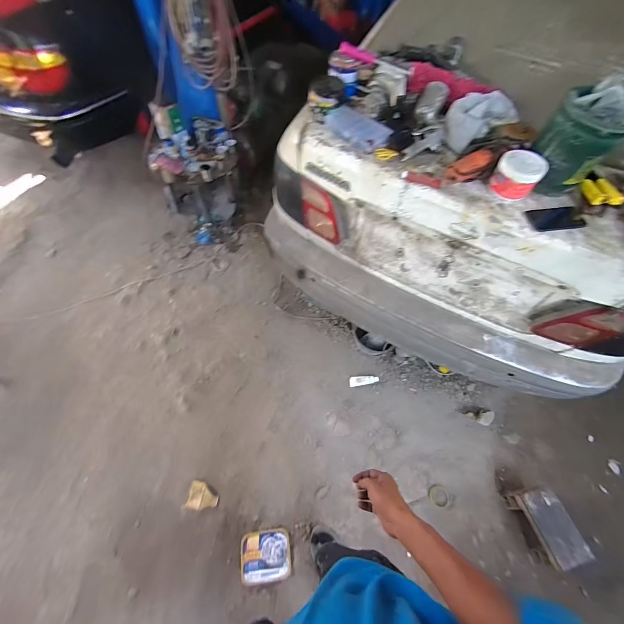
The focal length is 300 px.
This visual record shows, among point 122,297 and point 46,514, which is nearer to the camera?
point 46,514

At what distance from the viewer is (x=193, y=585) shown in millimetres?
1177

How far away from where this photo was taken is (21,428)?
1451 millimetres

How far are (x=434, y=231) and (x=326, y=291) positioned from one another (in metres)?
0.489

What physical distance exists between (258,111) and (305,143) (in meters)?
1.577

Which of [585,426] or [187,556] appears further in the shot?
[585,426]

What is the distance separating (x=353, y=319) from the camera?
4.731 feet

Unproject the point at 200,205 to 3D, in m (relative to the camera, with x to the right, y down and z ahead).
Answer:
(-0.797, -0.761, 2.124)

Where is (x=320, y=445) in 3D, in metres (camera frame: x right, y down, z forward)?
(0.039, 0.643, 1.431)

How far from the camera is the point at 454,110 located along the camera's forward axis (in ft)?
2.910

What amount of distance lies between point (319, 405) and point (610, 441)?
138.0cm

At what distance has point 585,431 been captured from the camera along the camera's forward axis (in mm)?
1409

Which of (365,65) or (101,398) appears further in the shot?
(101,398)

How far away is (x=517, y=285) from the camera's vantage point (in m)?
0.972

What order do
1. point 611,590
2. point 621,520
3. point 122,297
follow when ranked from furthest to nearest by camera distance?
point 122,297, point 621,520, point 611,590

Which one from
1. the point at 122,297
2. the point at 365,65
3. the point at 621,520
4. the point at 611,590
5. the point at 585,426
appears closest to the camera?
the point at 365,65

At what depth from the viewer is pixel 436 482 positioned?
1387 millimetres

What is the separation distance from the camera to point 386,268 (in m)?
1.147

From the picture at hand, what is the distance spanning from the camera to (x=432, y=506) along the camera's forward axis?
130.6 centimetres

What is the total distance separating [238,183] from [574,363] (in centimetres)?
229.2

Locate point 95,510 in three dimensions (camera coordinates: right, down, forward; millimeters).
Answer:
(-950, 869, 1303)

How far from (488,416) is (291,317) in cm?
117.2

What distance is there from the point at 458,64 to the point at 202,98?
1.538m
